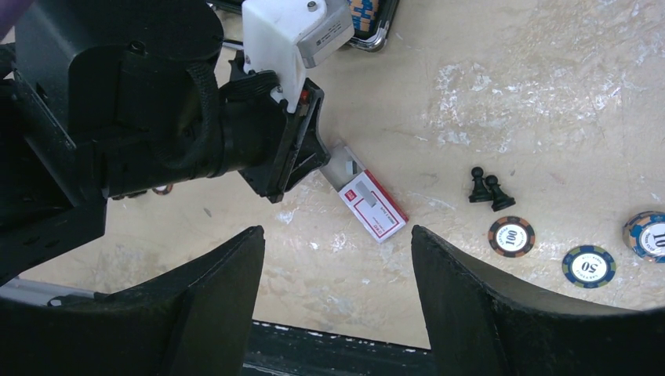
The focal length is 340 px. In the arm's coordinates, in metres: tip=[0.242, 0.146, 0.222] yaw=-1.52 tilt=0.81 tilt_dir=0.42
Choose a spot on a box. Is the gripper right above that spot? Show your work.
Box: pixel (372, 205)
Where the gripper would land: (410, 203)
Offset right in the image ≈ -0.035 m
Offset up in the image ≈ -0.001 m
Image right, in the arm's axes = (cos(yaw), sin(yaw)) = (cos(-1.52), sin(-1.52)) = (0.051, -0.999)
Image up, in the arm's axes = (-sin(yaw), cos(yaw)) = (0.999, 0.051)
Move = offset right × image right + offset up × image up = -0.035 × (0.051, -0.999) + (-0.001) × (0.999, 0.051) = (-0.003, 0.035) m
Target = tip + move = (0.242, 0.146) + (-0.003, 0.035) = (0.239, 0.181) m
Length of the move = √((-0.003)² + 0.035²) = 0.035 m
Lined up (within 0.02 m)? 0.035 ≥ 0.02, so no
